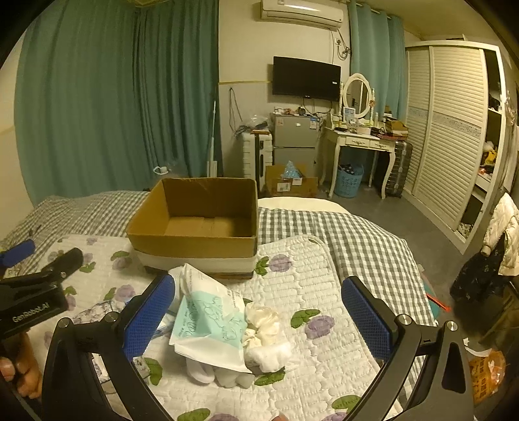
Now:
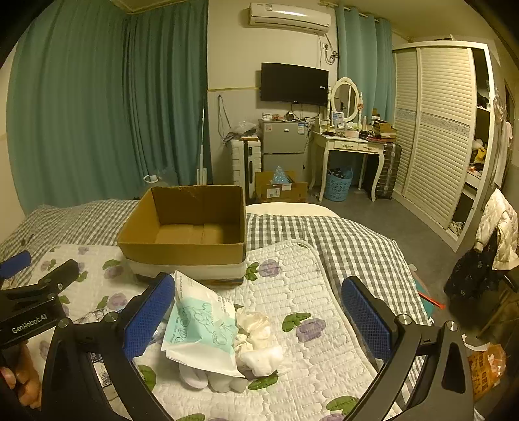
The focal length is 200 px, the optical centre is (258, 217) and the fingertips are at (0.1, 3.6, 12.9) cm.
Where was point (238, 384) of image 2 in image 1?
[244, 380]
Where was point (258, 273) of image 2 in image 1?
[268, 268]
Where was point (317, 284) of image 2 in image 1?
[327, 281]
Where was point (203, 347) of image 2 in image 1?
[211, 341]
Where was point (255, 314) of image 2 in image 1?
[265, 310]
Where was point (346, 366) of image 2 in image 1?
[353, 365]
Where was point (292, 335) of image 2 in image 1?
[301, 332]
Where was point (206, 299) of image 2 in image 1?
[216, 293]
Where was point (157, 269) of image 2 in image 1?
[166, 262]
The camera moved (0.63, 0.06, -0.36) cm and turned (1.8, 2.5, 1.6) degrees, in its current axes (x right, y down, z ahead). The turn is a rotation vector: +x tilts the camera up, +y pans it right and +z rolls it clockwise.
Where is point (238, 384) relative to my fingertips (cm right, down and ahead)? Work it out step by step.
Same point in image 1: (244, 380)
Lens distortion: too large to triangulate
Depth ≈ 19.3 cm
Right of the camera ≈ -2.7 cm
Down from the camera ≈ 22.0 cm
Offset = (right, down, depth) − fingertips = (-2.7, 22.0, 19.3) − (0.1, 3.6, 12.9) = (-2.8, 18.4, 6.4) cm
Would closing now pinch that exact spot? no
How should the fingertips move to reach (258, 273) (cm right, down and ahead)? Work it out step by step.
Same point in image 1: (268, 268)
Lens distortion: small
Corrected for the turn = (268, 268) rotated by (-1.8, -2.5, -1.6) degrees = (261, 274)
Parallax in x = 261 − 258 = 3 px, too small to triangulate
Depth ≈ 37.1 cm
Right of the camera ≈ -0.1 cm
Down from the camera ≈ 10.7 cm
Offset = (right, down, depth) − fingertips = (-0.1, 10.7, 37.1) − (0.1, 3.6, 12.9) = (-0.2, 7.1, 24.2) cm
Would closing now pinch that exact spot? no
